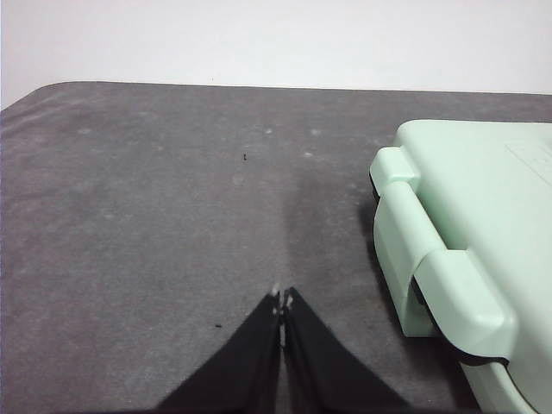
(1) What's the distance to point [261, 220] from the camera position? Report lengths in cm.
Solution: It's 35.4 cm away.
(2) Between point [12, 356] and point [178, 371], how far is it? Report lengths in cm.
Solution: It comes to 9.9 cm.
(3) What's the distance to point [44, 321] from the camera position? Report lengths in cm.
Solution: Maybe 25.2 cm.
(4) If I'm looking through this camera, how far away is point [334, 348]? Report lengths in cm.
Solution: Maybe 8.4 cm.
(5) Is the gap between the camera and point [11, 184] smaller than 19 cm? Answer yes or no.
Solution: No.
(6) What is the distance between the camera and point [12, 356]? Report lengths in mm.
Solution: Somewhere near 230 mm.
